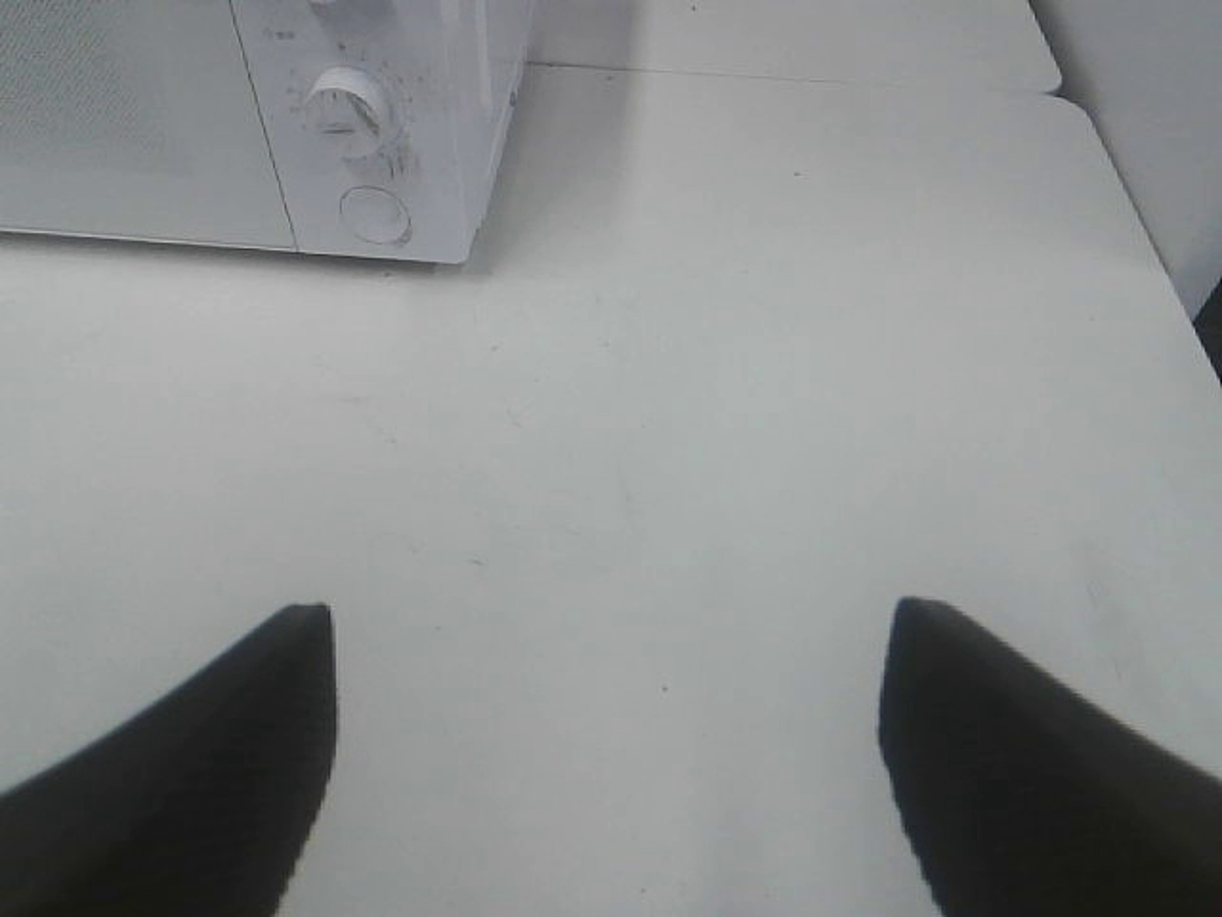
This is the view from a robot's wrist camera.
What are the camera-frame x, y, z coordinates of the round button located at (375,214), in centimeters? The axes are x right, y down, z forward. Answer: (-12.2, -10.8, 49.9)
